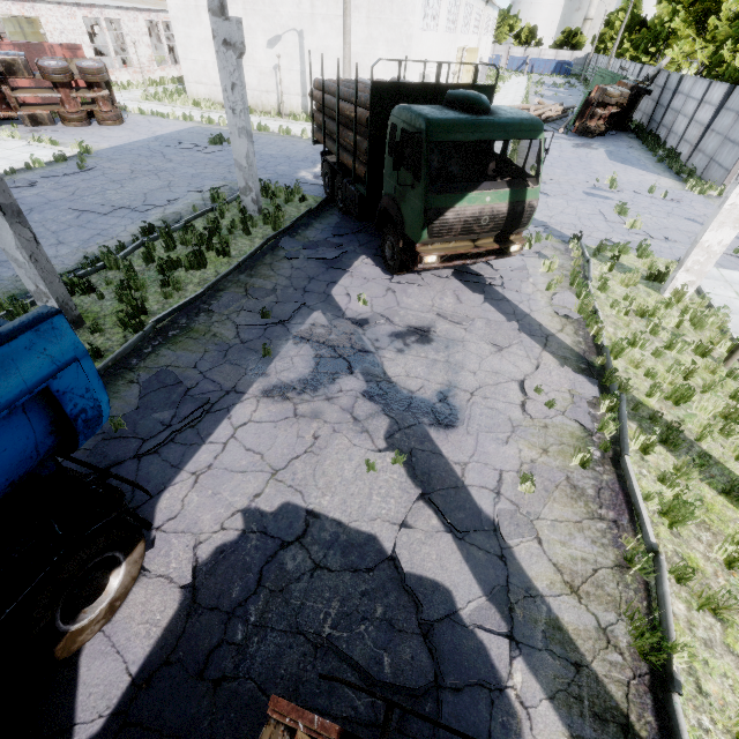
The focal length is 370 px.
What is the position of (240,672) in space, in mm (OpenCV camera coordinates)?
(-1305, 3071, 3744)

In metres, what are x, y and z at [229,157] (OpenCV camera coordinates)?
(-6.62, -10.00, 17.44)

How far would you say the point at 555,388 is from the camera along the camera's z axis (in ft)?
23.2

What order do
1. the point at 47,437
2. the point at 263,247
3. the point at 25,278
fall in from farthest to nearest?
the point at 263,247
the point at 25,278
the point at 47,437

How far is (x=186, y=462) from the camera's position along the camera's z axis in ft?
17.9

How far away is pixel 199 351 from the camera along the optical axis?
7.28 meters

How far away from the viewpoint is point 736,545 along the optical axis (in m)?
4.70

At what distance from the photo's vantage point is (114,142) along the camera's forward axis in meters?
18.3

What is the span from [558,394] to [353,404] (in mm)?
3858

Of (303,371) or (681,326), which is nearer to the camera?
(303,371)

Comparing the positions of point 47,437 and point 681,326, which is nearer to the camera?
point 47,437

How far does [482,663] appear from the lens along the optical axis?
12.7ft

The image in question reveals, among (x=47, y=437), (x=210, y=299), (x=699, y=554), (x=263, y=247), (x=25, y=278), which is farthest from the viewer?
(x=263, y=247)

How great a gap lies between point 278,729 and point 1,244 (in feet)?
27.4

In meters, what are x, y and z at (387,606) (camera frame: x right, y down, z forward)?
(0.20, 2.70, 4.21)

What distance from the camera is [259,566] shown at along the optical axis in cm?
448

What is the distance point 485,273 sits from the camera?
10141 millimetres

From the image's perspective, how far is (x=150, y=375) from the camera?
6719 millimetres

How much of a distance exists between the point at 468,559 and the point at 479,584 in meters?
0.30

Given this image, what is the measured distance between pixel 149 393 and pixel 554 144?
2770 cm

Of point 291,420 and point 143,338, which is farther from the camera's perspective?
point 143,338

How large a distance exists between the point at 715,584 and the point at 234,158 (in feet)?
46.8

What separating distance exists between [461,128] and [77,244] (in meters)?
10.4
